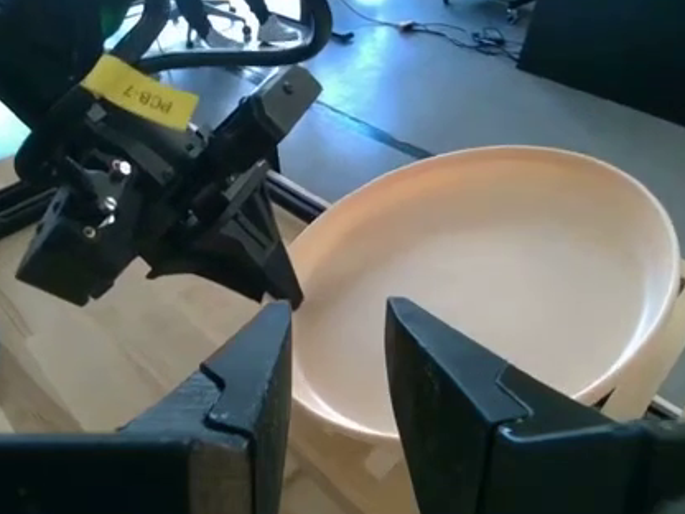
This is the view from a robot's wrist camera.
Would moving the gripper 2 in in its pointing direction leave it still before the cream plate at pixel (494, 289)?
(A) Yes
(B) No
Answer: (A) Yes
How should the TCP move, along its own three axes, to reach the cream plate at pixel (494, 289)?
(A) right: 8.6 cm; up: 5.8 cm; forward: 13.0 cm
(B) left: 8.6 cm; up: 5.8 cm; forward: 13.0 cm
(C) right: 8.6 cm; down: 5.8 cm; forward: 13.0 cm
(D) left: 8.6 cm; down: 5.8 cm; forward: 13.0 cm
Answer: (C) right: 8.6 cm; down: 5.8 cm; forward: 13.0 cm
